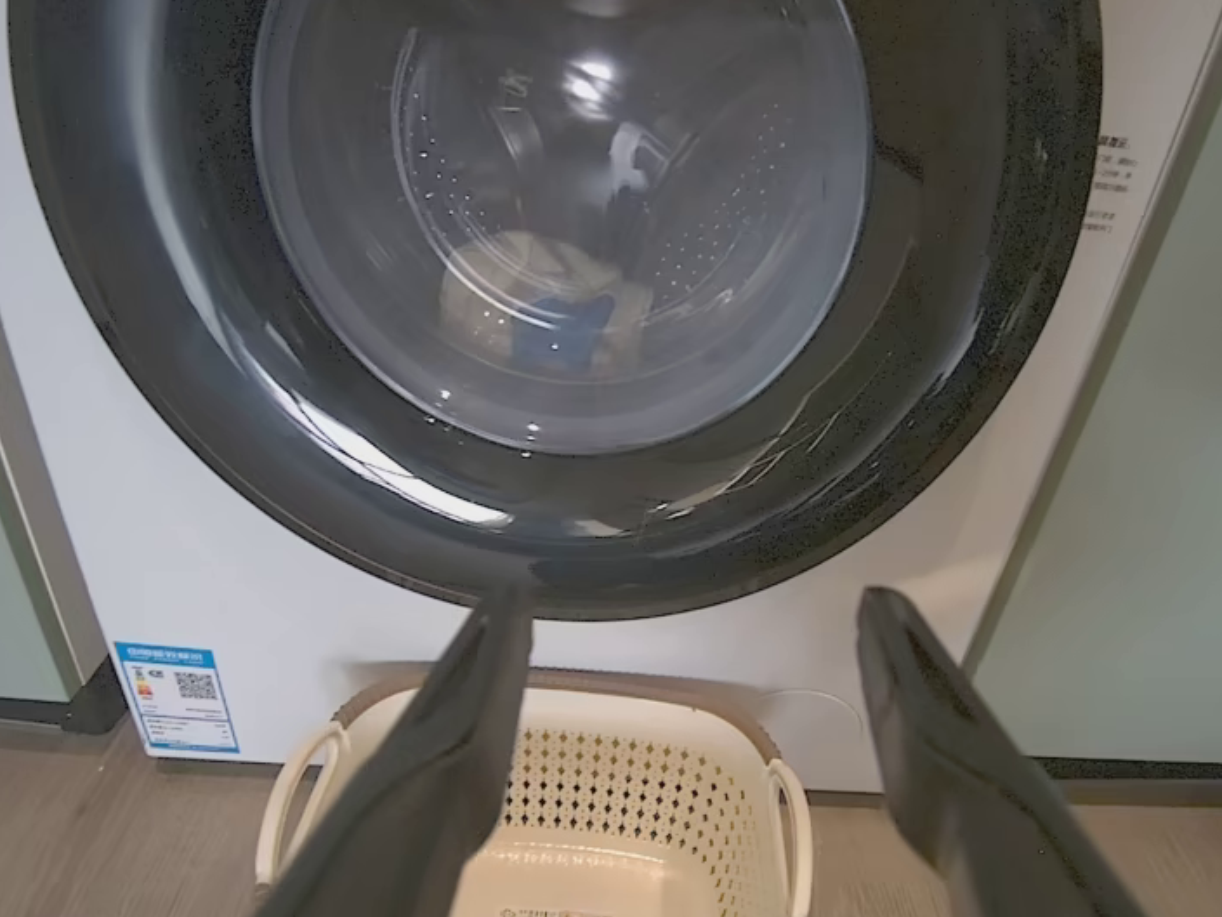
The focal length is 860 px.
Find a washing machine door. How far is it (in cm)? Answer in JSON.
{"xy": [979, 228], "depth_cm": 39.3}
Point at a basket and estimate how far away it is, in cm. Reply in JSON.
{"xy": [646, 775], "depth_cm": 61.5}
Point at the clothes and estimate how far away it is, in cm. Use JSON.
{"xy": [542, 308], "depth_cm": 46.7}
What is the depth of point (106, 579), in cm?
53.5
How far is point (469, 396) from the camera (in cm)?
49.3
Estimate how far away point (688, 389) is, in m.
0.478
